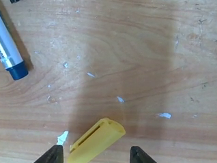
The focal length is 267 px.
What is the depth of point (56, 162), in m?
0.13
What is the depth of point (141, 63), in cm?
13.5
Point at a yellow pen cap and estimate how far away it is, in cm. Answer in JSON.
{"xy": [95, 142], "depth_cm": 15.4}
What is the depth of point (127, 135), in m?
0.16
